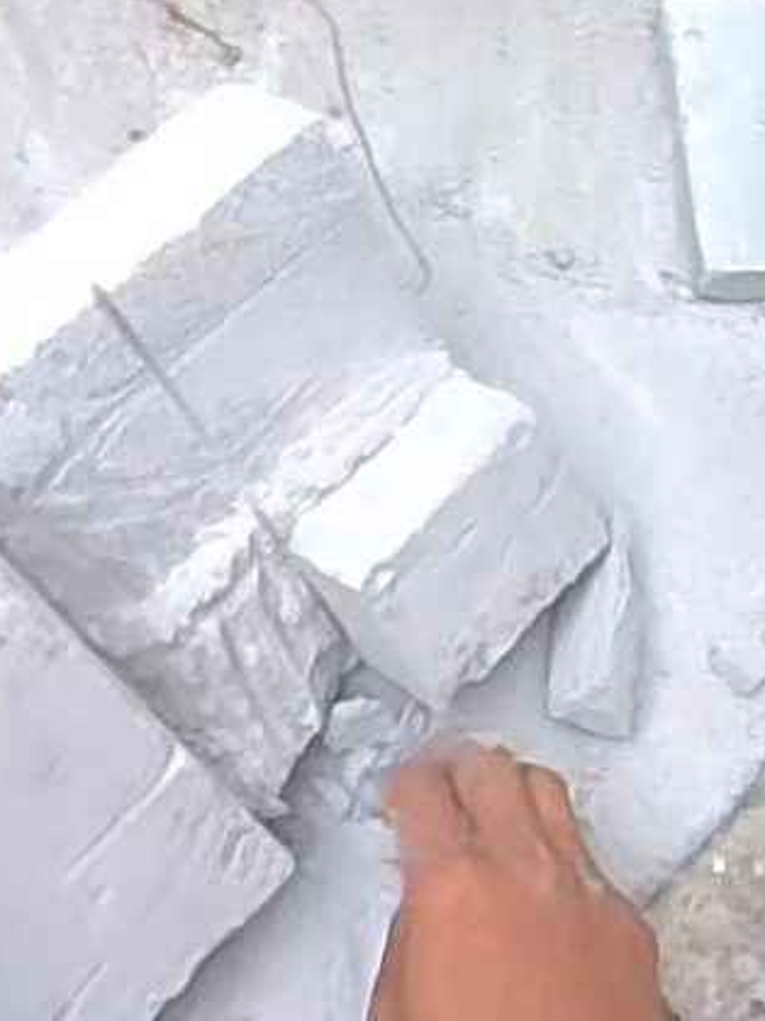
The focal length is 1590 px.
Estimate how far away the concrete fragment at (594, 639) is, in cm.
61.4
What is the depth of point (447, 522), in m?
0.55
